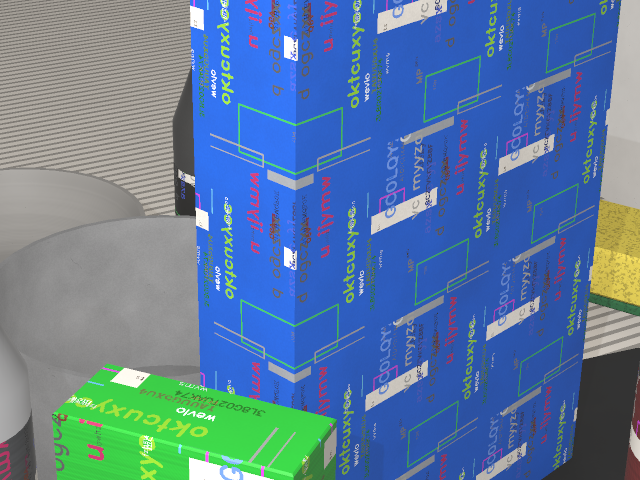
If I'm looking through this camera, how far away is the spot at 248,206 (cm)? Leave out the unit. Answer: 53.9
Let me know the depth of the spot at 152,241. (Unit: cm) Leave out the unit. Answer: 78.6
Need the farther of the spot at 449,398 and the spot at 354,27 from the camera. Answer: spot at 449,398
Please determine how far apart the spot at 346,138 and the spot at 184,368 are. (Unit: cm) Leave out the unit. Answer: 31.8
the spot at 297,15 or the spot at 184,368 nearer to camera Answer: spot at 297,15
Measure how far the spot at 297,15 and the spot at 152,241 are from each other. (Unit: cm) Leave out the unit. Answer: 31.7
Distance of the spot at 346,138 from the lens (cm)? Leave out the unit. Answer: 53.0
